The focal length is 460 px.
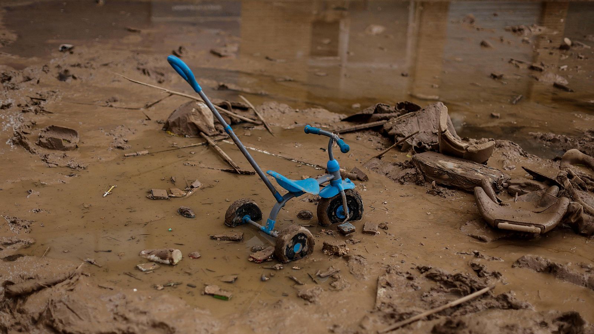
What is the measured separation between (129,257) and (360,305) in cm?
204

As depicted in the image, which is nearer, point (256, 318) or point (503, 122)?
point (256, 318)

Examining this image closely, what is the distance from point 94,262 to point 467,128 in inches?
237

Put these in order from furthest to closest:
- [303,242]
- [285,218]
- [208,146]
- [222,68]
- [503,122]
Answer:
1. [222,68]
2. [503,122]
3. [208,146]
4. [285,218]
5. [303,242]

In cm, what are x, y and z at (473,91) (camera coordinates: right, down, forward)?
(364, -155, 942)

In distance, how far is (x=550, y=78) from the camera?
10.3 meters

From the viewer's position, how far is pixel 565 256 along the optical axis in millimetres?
4141

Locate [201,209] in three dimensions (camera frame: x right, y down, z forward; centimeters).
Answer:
(-102, 45, 493)

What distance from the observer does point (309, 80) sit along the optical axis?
384 inches

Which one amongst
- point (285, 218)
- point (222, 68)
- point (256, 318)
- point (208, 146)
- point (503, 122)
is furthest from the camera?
point (222, 68)

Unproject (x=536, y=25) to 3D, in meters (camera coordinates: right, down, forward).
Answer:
(7.82, -4.63, 14.98)

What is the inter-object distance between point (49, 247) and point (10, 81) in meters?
5.20

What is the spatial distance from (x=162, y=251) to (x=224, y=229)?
28.2 inches

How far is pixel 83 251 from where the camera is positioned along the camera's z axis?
4094mm

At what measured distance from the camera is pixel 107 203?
492 centimetres

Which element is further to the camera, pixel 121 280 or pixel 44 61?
pixel 44 61

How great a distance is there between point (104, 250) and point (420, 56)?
10025 mm

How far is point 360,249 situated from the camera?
14.0 feet

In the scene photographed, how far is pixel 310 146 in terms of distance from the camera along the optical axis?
6742 millimetres

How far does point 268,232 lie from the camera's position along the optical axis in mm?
4332

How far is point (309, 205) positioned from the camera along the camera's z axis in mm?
5145

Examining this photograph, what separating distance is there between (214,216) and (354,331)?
2.10 meters

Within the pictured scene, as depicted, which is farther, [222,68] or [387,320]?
[222,68]
